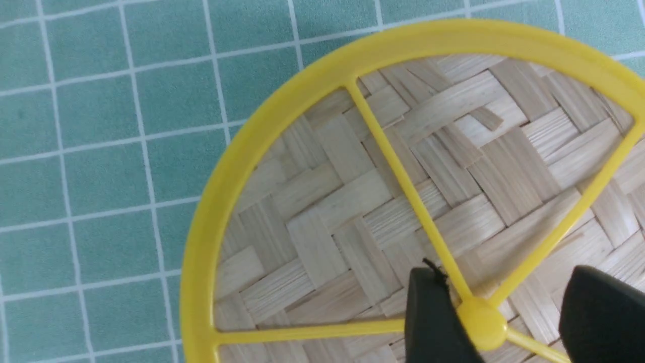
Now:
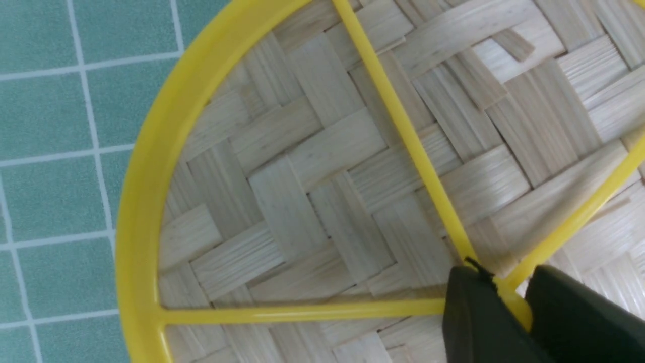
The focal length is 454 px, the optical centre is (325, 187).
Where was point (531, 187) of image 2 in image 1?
[505, 226]
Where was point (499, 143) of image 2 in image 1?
[478, 192]
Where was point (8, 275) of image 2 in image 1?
[74, 313]
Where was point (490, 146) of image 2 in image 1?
[471, 195]
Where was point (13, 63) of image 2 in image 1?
[87, 136]
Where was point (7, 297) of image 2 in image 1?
[73, 332]
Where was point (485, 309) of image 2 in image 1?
on the gripper
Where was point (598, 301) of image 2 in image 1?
on the gripper
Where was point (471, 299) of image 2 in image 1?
on the gripper
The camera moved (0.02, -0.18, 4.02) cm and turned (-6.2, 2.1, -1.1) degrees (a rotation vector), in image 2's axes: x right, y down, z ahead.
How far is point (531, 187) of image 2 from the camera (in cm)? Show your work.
In image 1: (505, 226)
Lens distortion: small
Corrected for the turn = (505, 226) rotated by (6.2, -2.1, 1.1) degrees = (485, 180)
Shift in x = 485 − 531 = -46 px
Pixels from centre = 485 − 325 = 160 px
Depth = (focal length × move right − pixels from centre × move ahead) ÷ shift = (454 × 0.02 − 160 × 4.02) ÷ (-46) = (9.08 − 643.2) ÷ (-46) = -634.12 ÷ (-46) = 13.8 cm
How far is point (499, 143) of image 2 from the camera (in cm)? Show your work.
In image 1: (478, 192)
Lens distortion: small
Corrected for the turn = (478, 192) rotated by (6.2, -2.1, 1.1) degrees = (461, 146)
Shift in x = 461 − 499 = -38 px
Pixels from centre = 461 − 325 = 136 px
Depth = (focal length × move right − pixels from centre × move ahead) ÷ shift = (454 × 0.02 − 136 × 4.02) ÷ (-38) = (9.08 − 546.72) ÷ (-38) = -537.64 ÷ (-38) = 14.1 cm
